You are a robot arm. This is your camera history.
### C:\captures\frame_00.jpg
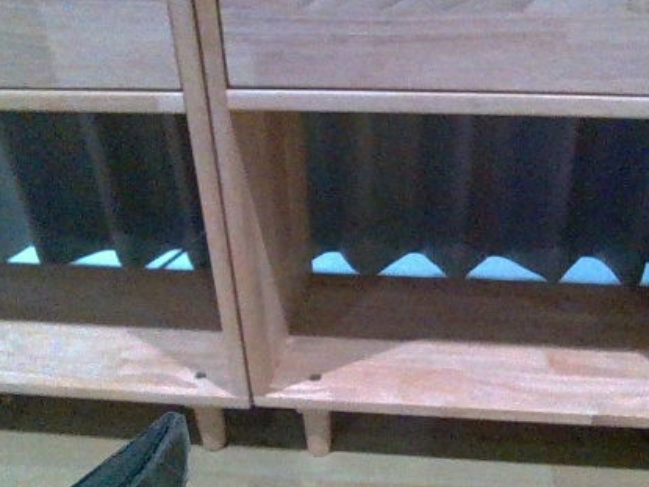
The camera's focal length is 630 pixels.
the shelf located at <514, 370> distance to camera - 74.8 cm.
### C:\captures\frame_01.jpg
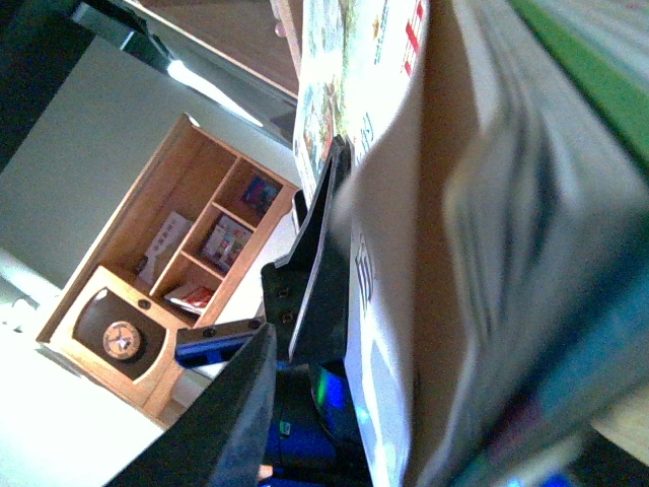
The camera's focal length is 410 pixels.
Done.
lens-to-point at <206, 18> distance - 64.6 cm.
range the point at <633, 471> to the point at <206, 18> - 75.0 cm.
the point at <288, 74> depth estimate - 61.9 cm.
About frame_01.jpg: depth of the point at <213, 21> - 64.4 cm.
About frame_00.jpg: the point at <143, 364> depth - 79.7 cm.
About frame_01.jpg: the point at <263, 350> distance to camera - 8.7 cm.
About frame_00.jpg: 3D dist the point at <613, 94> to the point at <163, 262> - 71.3 cm.
